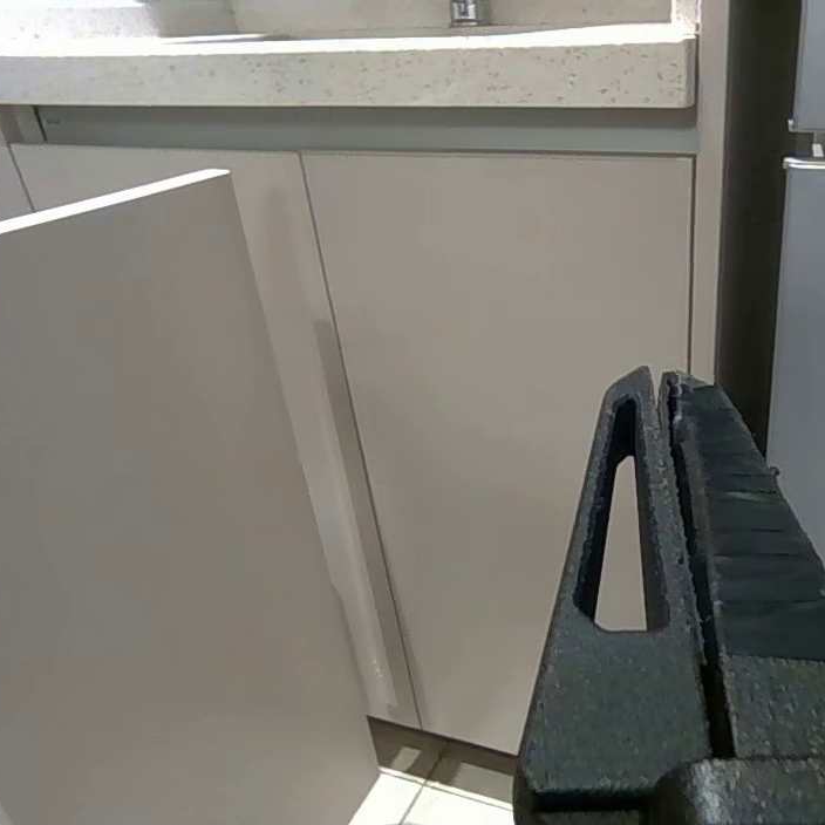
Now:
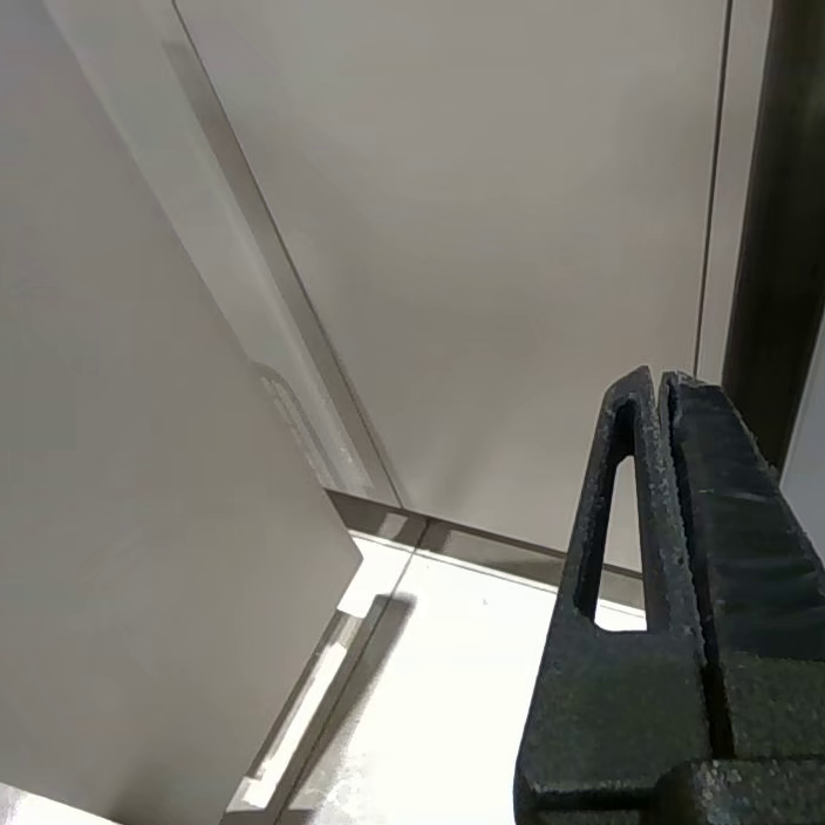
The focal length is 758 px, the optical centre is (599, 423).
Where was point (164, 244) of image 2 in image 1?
[290, 459]
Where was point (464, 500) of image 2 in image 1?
[481, 722]
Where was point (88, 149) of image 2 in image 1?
[263, 387]
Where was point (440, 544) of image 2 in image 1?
[449, 776]
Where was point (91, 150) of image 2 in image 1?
[264, 389]
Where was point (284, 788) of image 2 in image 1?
out of view
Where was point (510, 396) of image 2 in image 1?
[532, 599]
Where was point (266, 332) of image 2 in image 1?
[336, 549]
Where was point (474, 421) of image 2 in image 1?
[499, 626]
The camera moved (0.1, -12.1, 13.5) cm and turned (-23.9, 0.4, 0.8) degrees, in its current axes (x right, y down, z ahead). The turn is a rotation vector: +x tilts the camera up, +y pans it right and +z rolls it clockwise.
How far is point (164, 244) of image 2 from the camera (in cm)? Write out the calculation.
Same point in image 1: (290, 459)
Lens distortion: small
Without the rotation = (290, 459) rotated by (23.9, -0.4, -0.8) degrees = (260, 134)
Disparity in y = 134 - 244 = -110 px
Pixels from centre = 134 - 423 = -289 px
Depth = (focal length * move down - pixels from centre * move ahead) / disparity = (758 * (-12.1) - (-289) * 13.5) / (-110) = (-9171.8 - (-3901.5)) / (-110) = -5270.3 / (-110) = 47.9 cm
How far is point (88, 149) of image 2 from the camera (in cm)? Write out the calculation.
Same point in image 1: (263, 387)
Lens distortion: small
Without the rotation = (263, 387) rotated by (23.9, -0.4, -0.8) degrees = (214, 48)
Disparity in x = 214 - 88 = 126 px
Pixels from centre = 214 - 599 = -385 px
Depth = (focal length * move right - pixels from centre * move ahead) / disparity = (758 * 0.1 - (-385) * 13.5) / 126 = (75.8 - (-5197.5)) / 126 = 5273.3 / 126 = 41.9 cm
